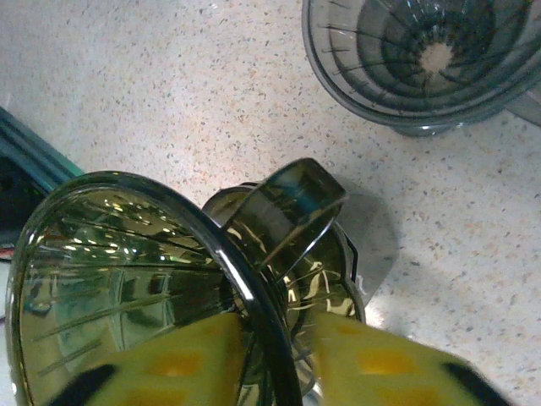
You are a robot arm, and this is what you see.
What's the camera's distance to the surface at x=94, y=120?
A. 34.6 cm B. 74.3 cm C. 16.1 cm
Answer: A.
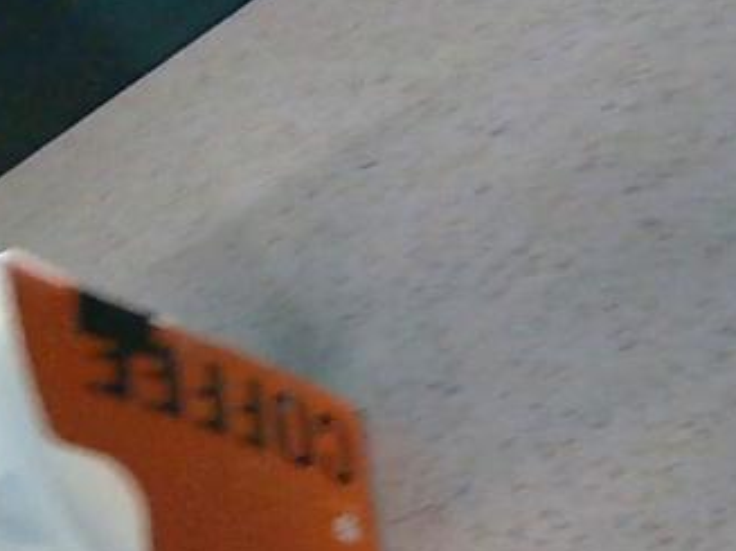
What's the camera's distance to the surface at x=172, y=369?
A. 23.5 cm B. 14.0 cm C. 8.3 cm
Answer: A.
